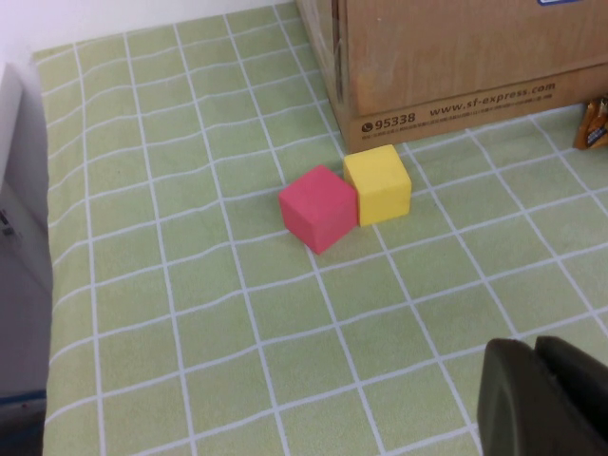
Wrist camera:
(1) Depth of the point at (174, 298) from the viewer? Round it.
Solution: 39cm
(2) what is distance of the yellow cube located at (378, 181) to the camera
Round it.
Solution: 39cm
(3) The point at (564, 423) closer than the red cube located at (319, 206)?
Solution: yes
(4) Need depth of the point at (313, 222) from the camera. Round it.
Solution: 38cm
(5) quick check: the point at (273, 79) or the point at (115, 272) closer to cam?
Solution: the point at (115, 272)
